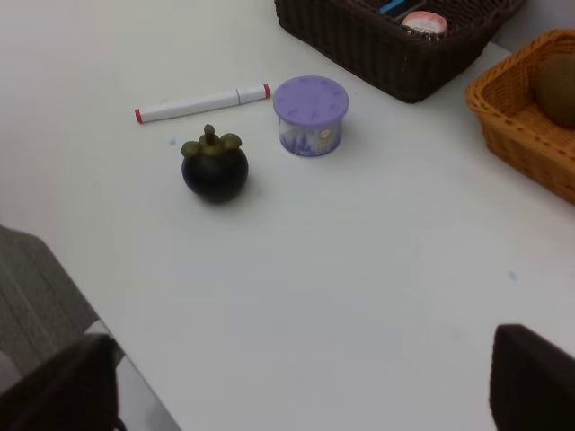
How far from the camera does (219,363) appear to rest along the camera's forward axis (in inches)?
16.60

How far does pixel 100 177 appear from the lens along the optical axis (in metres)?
0.55

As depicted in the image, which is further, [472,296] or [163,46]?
[163,46]

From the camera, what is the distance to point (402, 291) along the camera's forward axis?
0.46 m

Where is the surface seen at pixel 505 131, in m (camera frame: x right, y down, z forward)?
(0.198, -0.080, 0.495)

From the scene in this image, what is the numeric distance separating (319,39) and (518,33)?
0.797 feet

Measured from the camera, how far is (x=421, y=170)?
55.7cm

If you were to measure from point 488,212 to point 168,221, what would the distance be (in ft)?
1.00

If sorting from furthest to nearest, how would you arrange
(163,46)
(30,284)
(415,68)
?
(30,284) → (163,46) → (415,68)

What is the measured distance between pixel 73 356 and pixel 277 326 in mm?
349

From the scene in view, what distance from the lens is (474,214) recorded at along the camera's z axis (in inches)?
20.49

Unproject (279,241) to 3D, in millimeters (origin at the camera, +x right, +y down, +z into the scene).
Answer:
(-6, 21, 497)

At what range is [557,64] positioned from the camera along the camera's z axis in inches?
22.17

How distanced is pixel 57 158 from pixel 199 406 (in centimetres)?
31.1

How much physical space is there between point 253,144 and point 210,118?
6.6cm

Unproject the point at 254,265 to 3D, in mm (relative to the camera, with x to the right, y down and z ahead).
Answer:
(-28, 41, 480)

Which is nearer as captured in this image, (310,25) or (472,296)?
(472,296)

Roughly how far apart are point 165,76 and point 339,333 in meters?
0.39

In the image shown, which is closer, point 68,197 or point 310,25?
point 68,197

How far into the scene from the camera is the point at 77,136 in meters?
0.59

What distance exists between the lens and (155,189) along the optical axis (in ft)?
1.76

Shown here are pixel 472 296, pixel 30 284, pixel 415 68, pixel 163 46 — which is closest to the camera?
pixel 472 296

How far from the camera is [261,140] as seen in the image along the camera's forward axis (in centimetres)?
58.4
